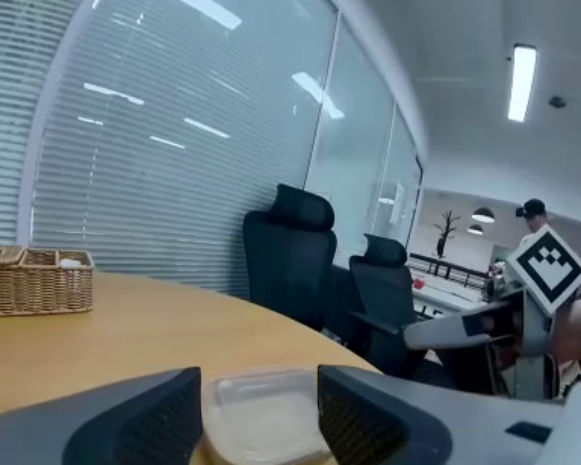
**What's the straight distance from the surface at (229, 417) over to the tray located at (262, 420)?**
About 40 mm, straight-line.

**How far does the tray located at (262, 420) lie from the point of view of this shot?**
Estimated at 195 mm.

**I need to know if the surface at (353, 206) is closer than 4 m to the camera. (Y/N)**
Y

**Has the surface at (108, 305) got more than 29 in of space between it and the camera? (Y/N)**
N

